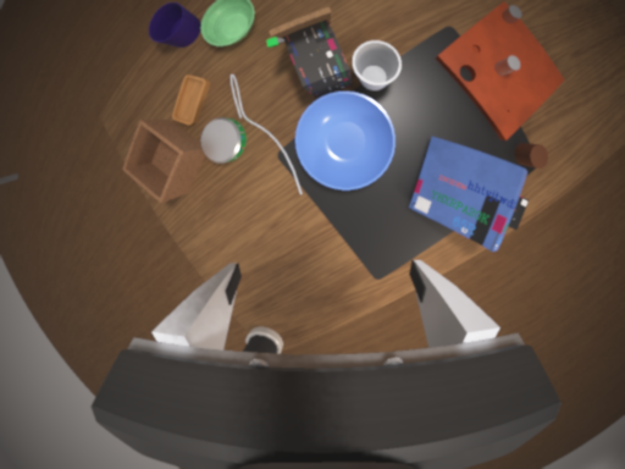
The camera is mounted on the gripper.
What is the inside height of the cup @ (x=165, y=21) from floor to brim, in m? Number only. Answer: 0.066
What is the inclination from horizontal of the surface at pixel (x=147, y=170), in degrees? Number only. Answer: 90
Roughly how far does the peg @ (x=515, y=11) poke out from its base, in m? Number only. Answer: 0.033
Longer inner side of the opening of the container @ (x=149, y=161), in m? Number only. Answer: 0.110
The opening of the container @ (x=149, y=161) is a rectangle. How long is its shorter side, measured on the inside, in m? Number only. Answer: 0.098
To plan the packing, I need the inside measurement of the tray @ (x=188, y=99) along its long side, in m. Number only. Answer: 0.086
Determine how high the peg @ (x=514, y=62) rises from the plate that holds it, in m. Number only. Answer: 0.052
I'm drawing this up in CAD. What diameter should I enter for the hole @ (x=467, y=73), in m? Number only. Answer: 0.031
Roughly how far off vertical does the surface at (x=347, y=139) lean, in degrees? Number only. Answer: 90
